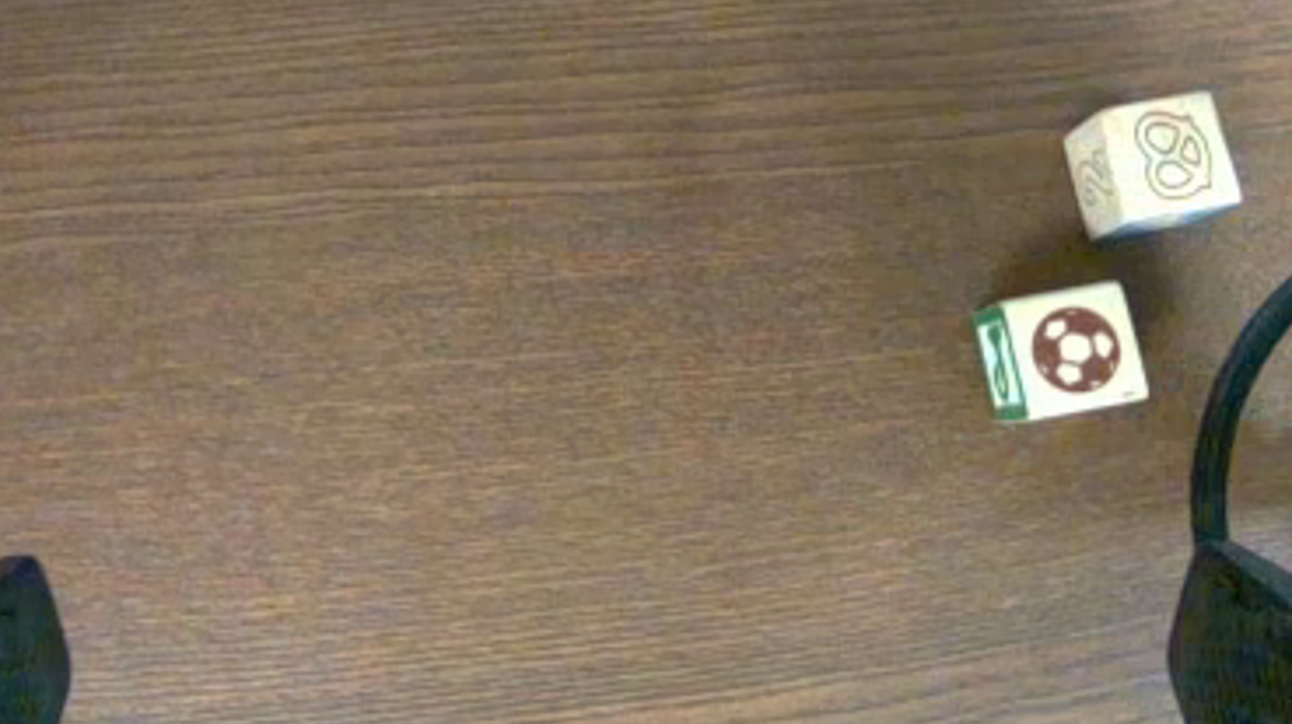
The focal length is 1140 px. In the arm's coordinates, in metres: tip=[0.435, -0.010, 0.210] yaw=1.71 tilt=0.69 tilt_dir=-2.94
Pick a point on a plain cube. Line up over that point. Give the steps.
Plain cube: at (1153, 166)
Going straight down, the gripper lands at: (661, 524)
Offset right in the image ≈ 0.127 m
Offset up in the image ≈ 0.090 m
Image right, in the arm's axes = (cos(yaw), sin(yaw)) = (cos(1.71), sin(1.71)) = (-0.139, 0.990)
Image up, in the arm's axes = (-sin(yaw), cos(yaw)) = (-0.990, -0.139)
Move = offset right * image right + offset up * image up = 0.127 * (-0.139, 0.990) + 0.090 * (-0.990, -0.139) = (-0.107, 0.113) m
Target = tip + move = (0.435, -0.010) + (-0.107, 0.113) = (0.328, 0.103) m
Distance to move = sqrt((-0.107)^2 + 0.113^2) = 0.156 m
Already lined up (within 0.02 m)? 0.156 >= 0.02, so no
